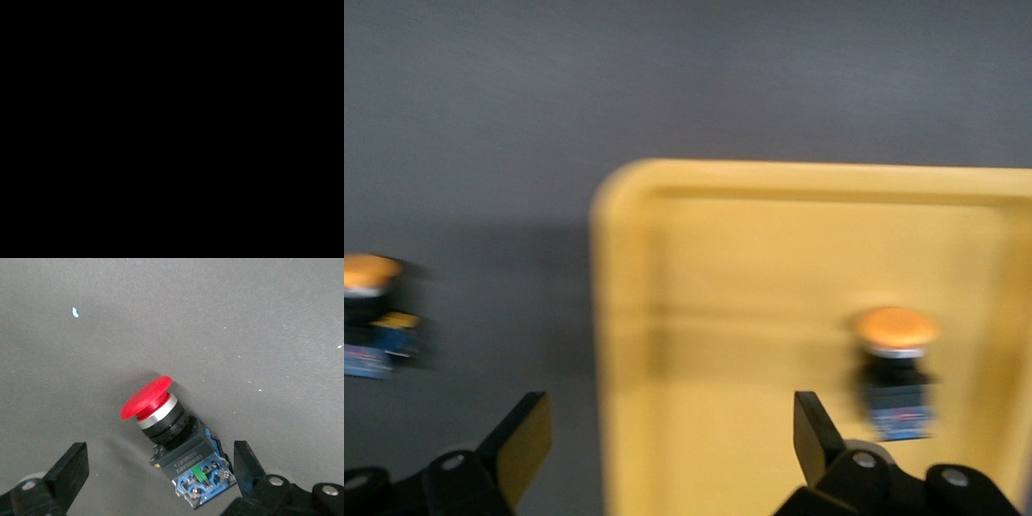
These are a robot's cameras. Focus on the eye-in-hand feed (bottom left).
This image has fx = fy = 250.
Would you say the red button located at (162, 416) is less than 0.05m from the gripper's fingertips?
Yes
